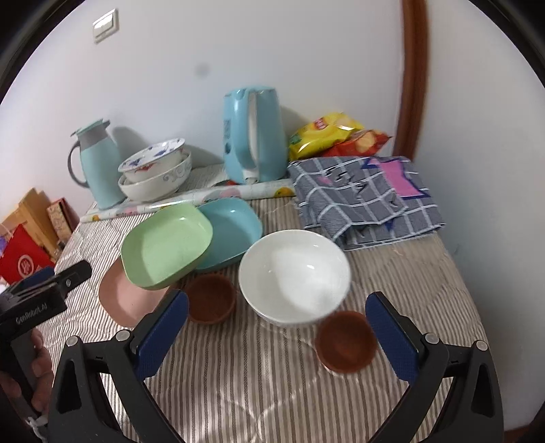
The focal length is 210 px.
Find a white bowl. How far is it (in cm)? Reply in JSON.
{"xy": [294, 274], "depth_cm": 26.1}
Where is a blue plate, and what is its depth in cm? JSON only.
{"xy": [237, 226], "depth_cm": 34.8}
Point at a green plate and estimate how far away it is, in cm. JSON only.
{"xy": [169, 243], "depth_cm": 29.2}
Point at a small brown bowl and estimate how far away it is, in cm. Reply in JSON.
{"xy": [345, 342], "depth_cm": 20.1}
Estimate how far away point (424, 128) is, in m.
0.42
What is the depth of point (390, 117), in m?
0.48
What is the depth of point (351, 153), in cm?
39.4
